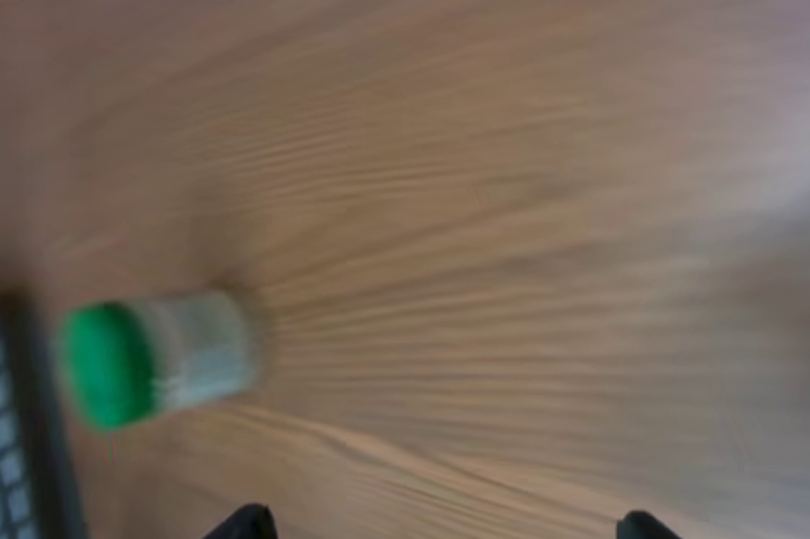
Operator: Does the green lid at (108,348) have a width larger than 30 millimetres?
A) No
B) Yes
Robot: B
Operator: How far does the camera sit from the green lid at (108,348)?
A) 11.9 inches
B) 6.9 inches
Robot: A
